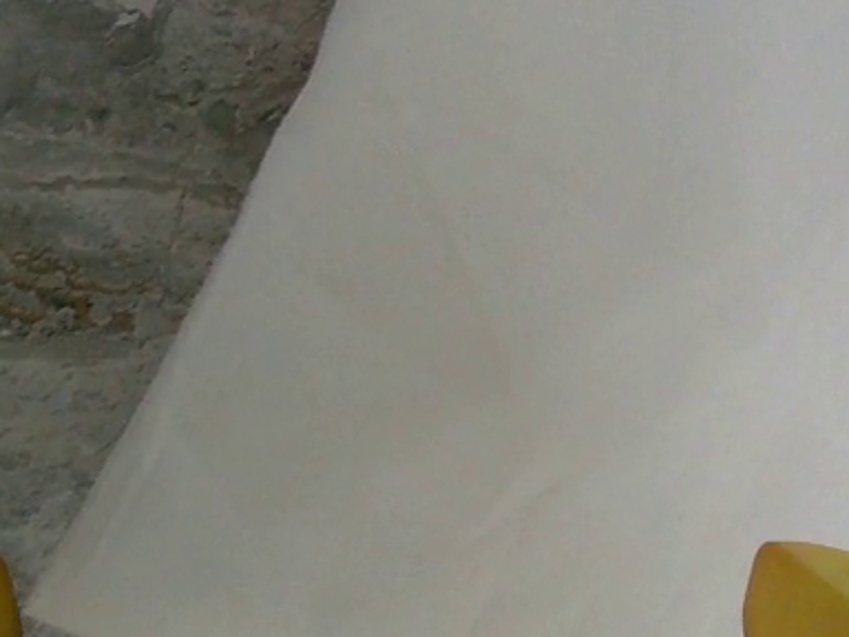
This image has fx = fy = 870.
Tell me how far the end effector's fingertips are from the flat white paper sheet at (615, 288). I need it in inches. 1.9 inches
